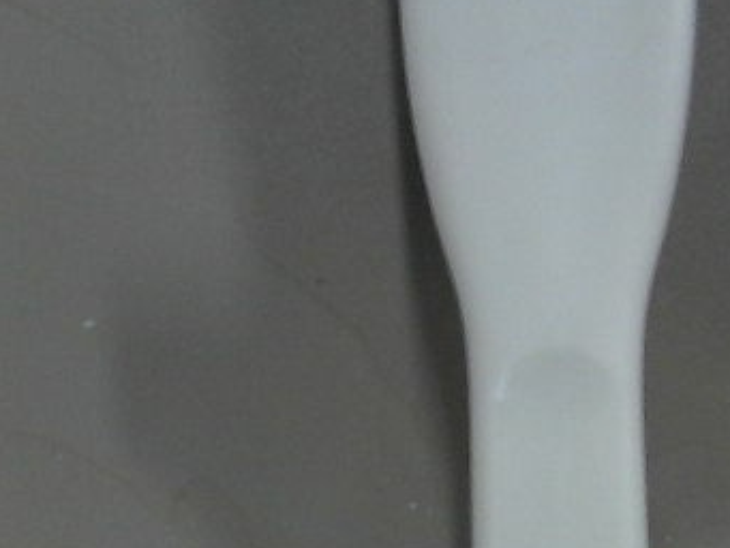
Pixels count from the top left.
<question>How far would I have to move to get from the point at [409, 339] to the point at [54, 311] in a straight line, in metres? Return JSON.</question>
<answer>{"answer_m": 0.067}</answer>
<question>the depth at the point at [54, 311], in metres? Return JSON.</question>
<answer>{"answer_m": 0.195}</answer>
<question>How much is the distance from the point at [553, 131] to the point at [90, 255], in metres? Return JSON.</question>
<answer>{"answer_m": 0.097}</answer>
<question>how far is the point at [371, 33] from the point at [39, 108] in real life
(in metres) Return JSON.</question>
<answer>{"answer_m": 0.062}</answer>
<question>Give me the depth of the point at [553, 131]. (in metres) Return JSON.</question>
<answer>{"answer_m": 0.135}</answer>
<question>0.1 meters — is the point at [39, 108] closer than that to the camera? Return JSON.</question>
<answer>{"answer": false}</answer>
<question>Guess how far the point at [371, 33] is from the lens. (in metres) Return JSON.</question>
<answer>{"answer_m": 0.182}</answer>
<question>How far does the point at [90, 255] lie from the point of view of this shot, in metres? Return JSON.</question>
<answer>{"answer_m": 0.193}</answer>
